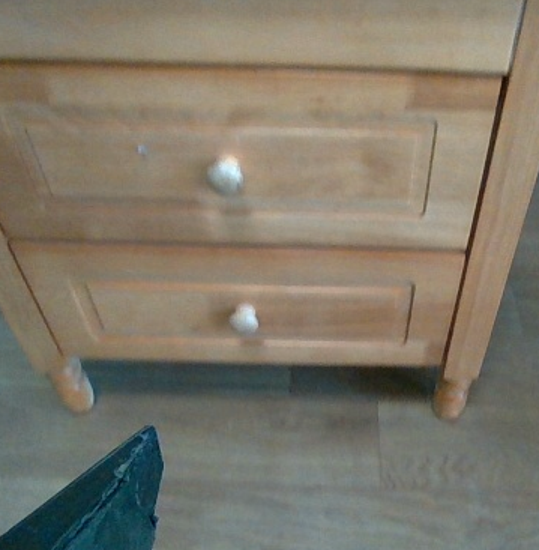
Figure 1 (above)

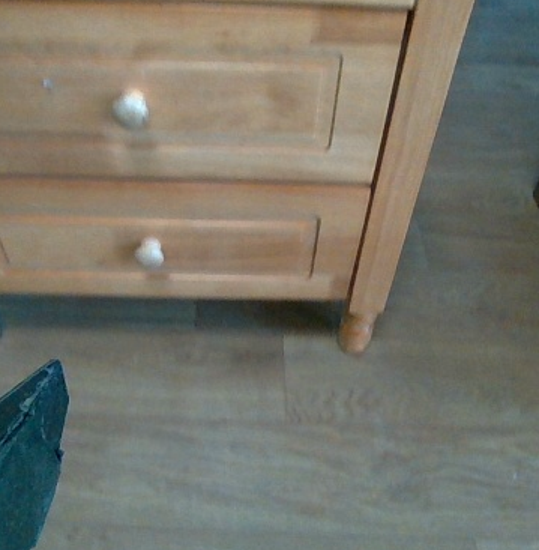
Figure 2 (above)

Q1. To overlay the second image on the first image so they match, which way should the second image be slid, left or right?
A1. right

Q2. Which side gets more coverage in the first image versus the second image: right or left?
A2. left

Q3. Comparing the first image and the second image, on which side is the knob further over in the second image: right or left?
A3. left

